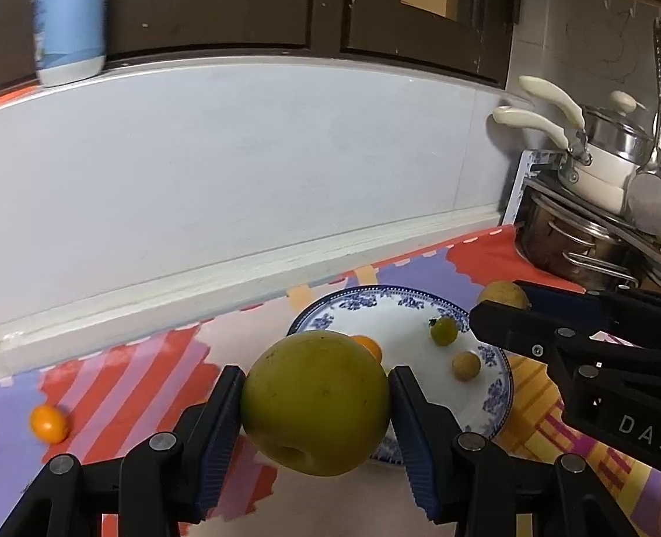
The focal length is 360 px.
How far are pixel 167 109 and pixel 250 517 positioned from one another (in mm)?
299

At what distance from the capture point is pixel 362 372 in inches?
3.89

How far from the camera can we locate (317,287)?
0.389 meters

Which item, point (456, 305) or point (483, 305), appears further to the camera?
point (456, 305)

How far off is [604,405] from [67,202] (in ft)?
1.080

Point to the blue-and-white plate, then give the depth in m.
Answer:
(499, 398), 0.281 m

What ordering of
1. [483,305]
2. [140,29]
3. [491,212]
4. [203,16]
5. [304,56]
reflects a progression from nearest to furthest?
[483,305]
[140,29]
[203,16]
[304,56]
[491,212]

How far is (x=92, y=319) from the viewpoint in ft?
0.891

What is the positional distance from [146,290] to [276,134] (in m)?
0.184

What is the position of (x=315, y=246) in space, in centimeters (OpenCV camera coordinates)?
(-1.6, -2.3, 39.0)

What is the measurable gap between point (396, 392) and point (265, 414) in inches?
1.55

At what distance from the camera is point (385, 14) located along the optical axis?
0.347m

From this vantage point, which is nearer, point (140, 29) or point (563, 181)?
point (140, 29)

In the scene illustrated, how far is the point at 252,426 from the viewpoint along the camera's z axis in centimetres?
9.4

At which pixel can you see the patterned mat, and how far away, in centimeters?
(133,388), 26.6 centimeters

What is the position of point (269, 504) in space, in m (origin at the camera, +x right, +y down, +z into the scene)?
(-0.040, 0.159, 0.202)

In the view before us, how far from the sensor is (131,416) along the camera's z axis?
24.1 cm

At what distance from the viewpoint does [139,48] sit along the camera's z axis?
9.59 inches

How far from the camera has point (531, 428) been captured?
264 mm

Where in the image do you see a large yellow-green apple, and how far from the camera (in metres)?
(316, 402), 0.086 metres
